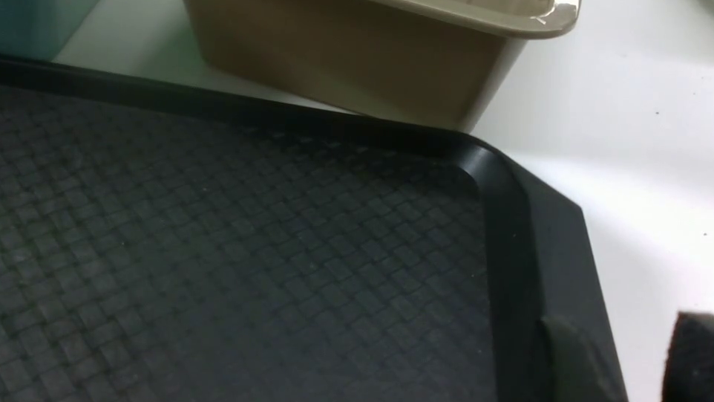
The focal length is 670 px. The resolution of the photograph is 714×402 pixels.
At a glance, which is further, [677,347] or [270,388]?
[270,388]

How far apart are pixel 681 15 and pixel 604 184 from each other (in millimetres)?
262

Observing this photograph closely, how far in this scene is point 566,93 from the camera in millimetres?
423

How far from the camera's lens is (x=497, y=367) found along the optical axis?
25.8cm

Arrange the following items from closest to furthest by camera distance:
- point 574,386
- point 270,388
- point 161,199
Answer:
point 574,386
point 270,388
point 161,199

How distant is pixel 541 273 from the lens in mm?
260

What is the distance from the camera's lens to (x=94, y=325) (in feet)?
0.83

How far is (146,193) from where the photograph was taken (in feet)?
1.01

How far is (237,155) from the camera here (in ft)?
1.10

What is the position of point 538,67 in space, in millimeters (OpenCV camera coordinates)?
(121, -89, 444)

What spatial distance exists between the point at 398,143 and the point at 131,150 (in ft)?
0.44

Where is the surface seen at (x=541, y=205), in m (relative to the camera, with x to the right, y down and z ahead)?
(0.081, 0.002, 0.293)

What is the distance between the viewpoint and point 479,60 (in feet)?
1.06

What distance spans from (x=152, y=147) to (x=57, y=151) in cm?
4.2

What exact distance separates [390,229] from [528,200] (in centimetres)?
6.4

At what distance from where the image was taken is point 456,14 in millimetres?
291

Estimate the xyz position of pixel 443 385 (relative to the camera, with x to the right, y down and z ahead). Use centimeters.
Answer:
(3.2, 6.9, 25.1)

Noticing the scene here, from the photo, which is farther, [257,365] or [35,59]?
[35,59]

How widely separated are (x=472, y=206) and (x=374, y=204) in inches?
1.93

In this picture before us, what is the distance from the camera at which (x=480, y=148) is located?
13.80 inches

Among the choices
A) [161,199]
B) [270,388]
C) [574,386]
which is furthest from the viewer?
[161,199]

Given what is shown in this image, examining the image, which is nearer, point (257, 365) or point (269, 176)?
point (257, 365)

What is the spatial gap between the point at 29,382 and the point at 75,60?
0.693 ft
